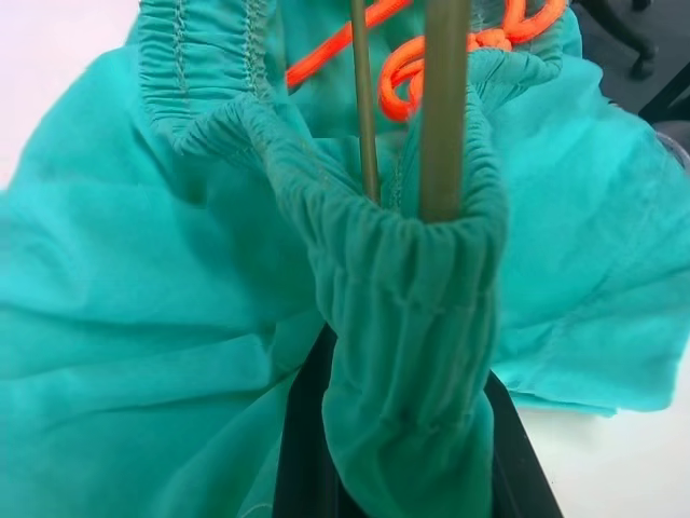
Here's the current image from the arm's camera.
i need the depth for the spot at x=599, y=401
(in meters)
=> Approximately 0.107 m.
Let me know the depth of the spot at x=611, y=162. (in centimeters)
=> The camera is 11.2 cm from the spot at x=611, y=162.
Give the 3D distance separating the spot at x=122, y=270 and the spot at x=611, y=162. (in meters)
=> It comes to 0.128 m.
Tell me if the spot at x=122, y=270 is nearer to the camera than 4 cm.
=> no
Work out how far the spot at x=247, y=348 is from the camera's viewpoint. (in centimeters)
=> 9.9 cm from the camera.
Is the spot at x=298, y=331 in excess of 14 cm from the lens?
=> no
